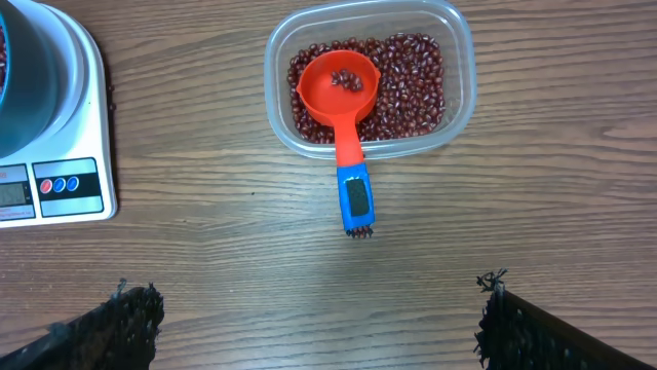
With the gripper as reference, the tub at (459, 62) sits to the right.
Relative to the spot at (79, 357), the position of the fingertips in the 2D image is higher.
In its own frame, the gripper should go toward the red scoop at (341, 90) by 1 centimeter to the right and 2 centimeters up.
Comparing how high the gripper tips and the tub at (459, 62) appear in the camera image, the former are lower.
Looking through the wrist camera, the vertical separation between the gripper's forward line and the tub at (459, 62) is 5 centimeters up.
